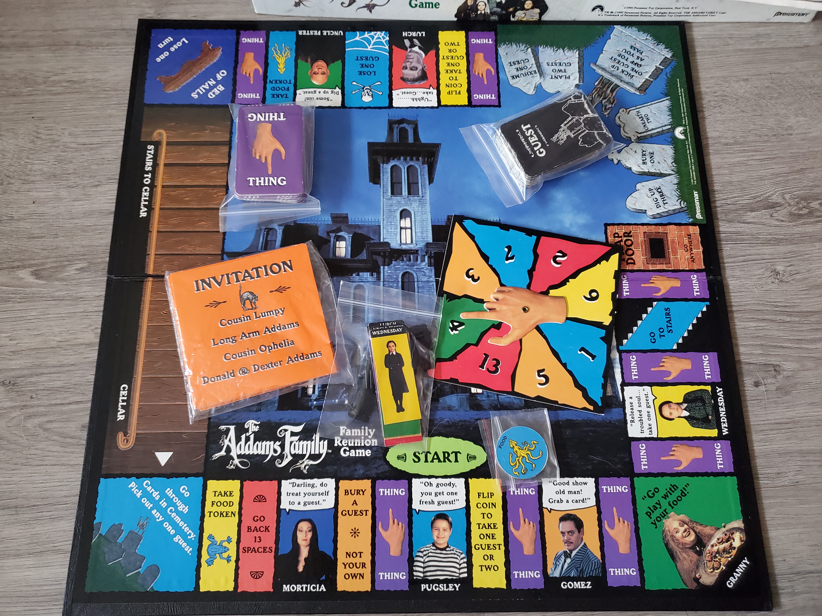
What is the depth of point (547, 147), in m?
0.472
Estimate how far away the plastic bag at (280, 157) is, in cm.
47.3
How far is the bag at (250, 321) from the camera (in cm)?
44.4
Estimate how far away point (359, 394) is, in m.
0.427
